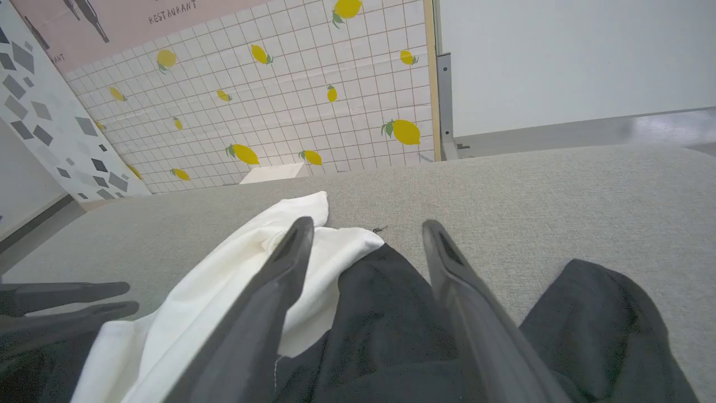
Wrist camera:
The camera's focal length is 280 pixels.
Does the point at <212, 212> sit beyond the 90cm mark from the camera? Answer yes or no.
no
Tell me the distance between the camera and the lemon-patterned tiled wall at <279, 101>. Answer in cm.
88.4cm
How far is the point at <128, 148> from where the picture was taken, in cm?
111.5cm
Next: depth of the point at <263, 97> minus depth of the point at <558, 333>. Answer in cm.
71.7cm
Give me the range from the camera to the point at <307, 198>. Answer in cm.
34.9cm
What's the depth to the point at <222, 162>, in cm?
108.1cm
